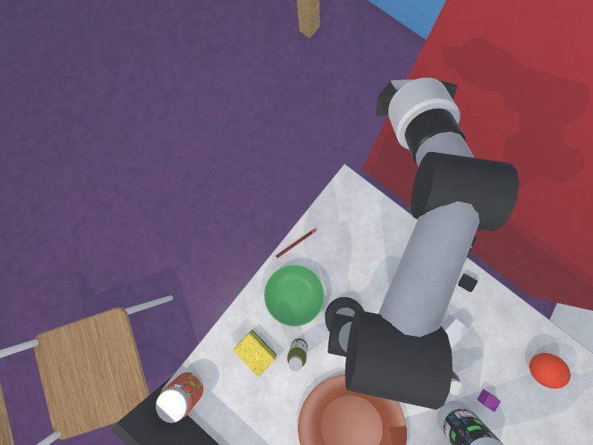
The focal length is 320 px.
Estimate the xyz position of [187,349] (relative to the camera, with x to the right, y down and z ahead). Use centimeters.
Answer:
(-59.4, 69.5, 175.4)

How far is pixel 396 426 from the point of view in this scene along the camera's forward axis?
2.577ft

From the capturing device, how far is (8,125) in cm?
195.4

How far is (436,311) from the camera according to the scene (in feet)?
1.015

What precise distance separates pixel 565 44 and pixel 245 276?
155.5 centimetres

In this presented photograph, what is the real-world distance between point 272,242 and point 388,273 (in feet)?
3.317

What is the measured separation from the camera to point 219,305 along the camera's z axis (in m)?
1.762

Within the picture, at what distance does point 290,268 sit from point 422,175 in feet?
1.675

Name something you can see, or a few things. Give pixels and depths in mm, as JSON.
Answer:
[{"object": "bowl", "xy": [293, 295], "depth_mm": 840}, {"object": "pen", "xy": [295, 243], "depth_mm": 847}, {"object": "bottle", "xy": [297, 354], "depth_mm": 724}, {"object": "cube", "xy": [488, 400], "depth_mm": 759}]

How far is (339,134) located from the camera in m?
1.796

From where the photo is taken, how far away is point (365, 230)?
2.772ft

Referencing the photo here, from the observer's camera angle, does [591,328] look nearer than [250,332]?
No

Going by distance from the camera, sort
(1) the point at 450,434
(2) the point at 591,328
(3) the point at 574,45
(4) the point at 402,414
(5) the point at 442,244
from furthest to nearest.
(2) the point at 591,328
(4) the point at 402,414
(1) the point at 450,434
(3) the point at 574,45
(5) the point at 442,244

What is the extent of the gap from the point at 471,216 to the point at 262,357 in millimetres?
637

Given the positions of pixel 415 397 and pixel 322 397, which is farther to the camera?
pixel 322 397

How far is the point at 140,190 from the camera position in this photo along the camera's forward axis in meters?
1.855

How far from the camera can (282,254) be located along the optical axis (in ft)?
2.781

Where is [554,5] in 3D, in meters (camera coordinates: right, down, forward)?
(0.379, -0.318, 0.470)
